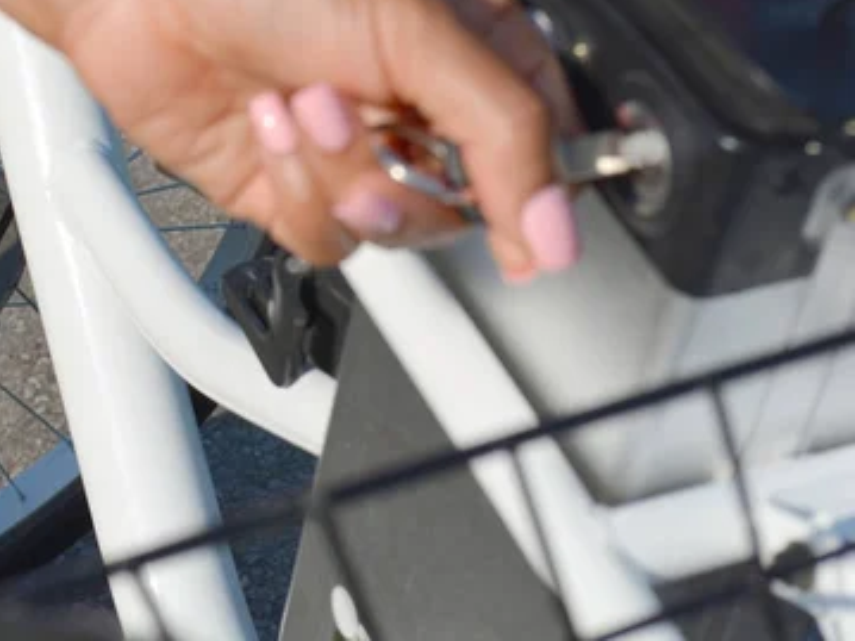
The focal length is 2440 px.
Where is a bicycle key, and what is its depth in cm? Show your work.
Pixel: (610, 156)
Edges: (556, 163), (670, 146)
Apparent size = √((670 - 556)² + (163 - 146)²) = 115 px
Real size ≈ 2.6 cm
Depth = focal length · real size / apparent size = 2440 · 2.6 / 115 = 55.2 cm
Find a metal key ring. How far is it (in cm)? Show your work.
Pixel: (422, 177)
Edges: (377, 127), (482, 218)
Apparent size = √((482 - 377)² + (218 - 127)²) = 139 px
Real size ≈ 3.2 cm
Depth = focal length · real size / apparent size = 2440 · 3.2 / 139 = 56.2 cm
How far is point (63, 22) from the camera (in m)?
0.601
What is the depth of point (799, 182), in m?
0.536
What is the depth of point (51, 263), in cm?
83.3
